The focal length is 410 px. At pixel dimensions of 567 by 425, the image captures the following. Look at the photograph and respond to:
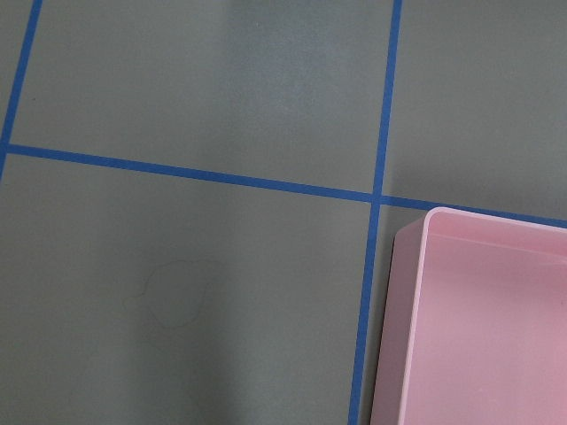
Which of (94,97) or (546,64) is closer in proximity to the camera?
(94,97)

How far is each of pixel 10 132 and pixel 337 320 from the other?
40.2 centimetres

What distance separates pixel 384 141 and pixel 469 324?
8.56 inches

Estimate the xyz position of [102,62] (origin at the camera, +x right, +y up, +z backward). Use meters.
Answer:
(-0.200, 0.164, -0.450)

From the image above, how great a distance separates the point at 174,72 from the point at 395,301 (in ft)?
1.108

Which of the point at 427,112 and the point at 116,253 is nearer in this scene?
the point at 116,253

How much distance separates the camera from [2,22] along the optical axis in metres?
0.449

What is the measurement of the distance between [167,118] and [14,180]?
17.3 centimetres

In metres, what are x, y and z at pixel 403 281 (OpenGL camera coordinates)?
(0.110, -0.065, -0.379)

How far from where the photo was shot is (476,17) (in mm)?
479

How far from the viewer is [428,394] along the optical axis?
425mm

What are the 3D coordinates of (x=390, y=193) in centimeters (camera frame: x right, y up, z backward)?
(11.6, 2.0, -45.0)

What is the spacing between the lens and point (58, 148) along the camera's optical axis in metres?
0.437

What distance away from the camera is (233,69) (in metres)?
0.457

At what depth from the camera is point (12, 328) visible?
415 millimetres

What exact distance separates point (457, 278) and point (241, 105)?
30.1 cm

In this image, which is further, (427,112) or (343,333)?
(427,112)

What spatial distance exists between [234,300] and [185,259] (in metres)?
0.067

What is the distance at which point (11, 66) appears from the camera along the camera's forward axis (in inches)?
17.49

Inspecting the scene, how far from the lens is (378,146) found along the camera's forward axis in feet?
1.493

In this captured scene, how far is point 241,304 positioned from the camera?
42.9 centimetres
